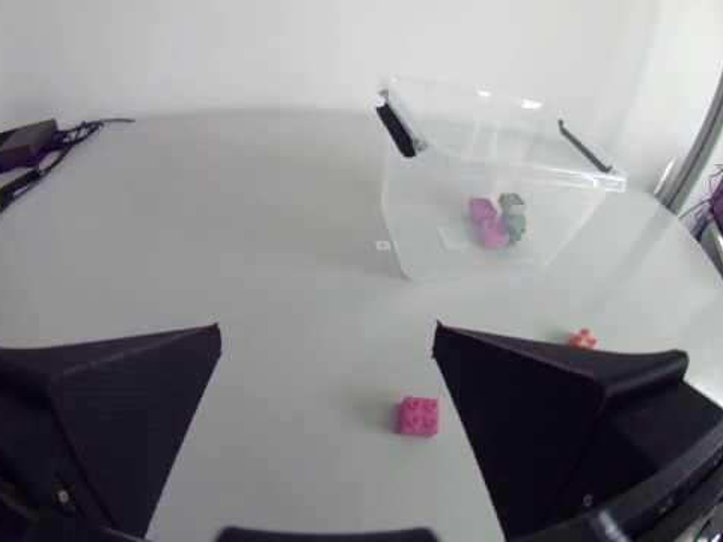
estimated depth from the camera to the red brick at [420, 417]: 27.2 centimetres
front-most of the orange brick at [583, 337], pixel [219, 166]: the orange brick at [583, 337]
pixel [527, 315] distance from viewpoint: 38.5 centimetres
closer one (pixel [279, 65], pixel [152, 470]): pixel [152, 470]
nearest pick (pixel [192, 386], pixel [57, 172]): pixel [192, 386]
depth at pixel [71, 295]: 29.6 centimetres
